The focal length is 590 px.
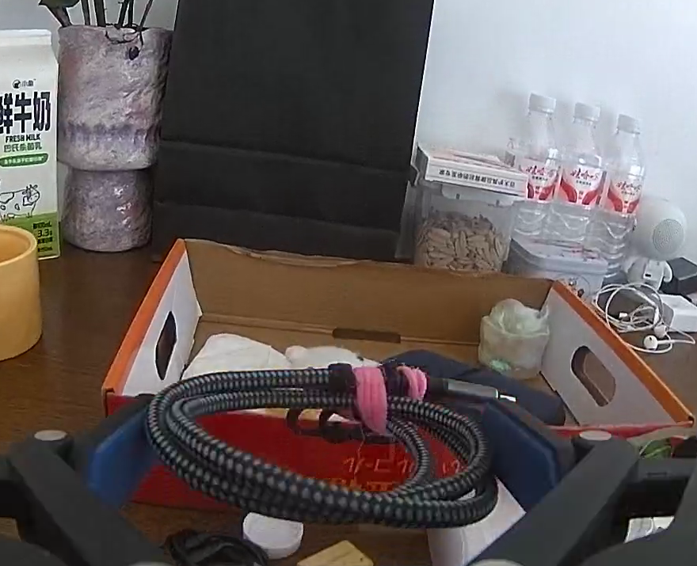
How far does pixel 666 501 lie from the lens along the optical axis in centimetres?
8.6

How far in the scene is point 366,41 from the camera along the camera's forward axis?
0.541 meters

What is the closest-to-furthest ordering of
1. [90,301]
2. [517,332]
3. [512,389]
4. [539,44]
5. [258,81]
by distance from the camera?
[512,389]
[517,332]
[90,301]
[258,81]
[539,44]

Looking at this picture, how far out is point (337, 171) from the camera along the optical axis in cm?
58.5

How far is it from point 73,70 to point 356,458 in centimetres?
47.0

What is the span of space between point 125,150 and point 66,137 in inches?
2.59

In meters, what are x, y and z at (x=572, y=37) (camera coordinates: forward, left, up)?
(0.652, -0.280, 0.300)

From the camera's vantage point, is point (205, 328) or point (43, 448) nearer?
point (43, 448)

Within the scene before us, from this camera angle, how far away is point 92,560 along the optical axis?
0.202ft

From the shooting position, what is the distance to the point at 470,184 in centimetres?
53.2

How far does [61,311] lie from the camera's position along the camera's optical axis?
47.0 centimetres

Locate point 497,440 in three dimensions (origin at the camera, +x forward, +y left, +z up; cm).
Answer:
(13.0, -3.4, -3.6)

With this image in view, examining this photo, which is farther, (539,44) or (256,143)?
(539,44)

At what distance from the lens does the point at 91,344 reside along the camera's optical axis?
16.92 inches

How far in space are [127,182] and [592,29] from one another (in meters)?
0.583

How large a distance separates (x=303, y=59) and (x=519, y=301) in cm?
30.6

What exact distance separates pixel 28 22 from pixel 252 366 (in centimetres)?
53.1

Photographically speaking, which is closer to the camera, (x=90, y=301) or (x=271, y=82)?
(x=90, y=301)

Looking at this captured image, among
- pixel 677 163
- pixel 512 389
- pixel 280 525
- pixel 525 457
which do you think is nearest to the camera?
pixel 525 457

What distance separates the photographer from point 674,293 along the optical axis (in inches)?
28.59

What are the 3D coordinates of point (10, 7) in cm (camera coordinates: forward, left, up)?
(58.8, 41.7, 33.9)

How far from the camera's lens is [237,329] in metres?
0.486

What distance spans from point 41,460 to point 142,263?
535 mm
